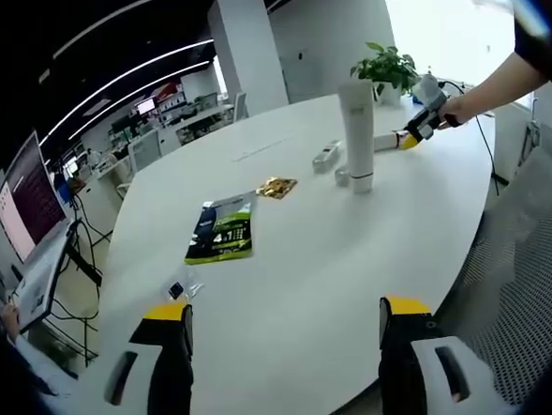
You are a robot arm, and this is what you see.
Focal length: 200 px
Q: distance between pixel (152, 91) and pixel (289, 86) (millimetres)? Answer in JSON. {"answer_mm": 3913}
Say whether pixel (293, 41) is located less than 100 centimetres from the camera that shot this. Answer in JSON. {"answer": false}
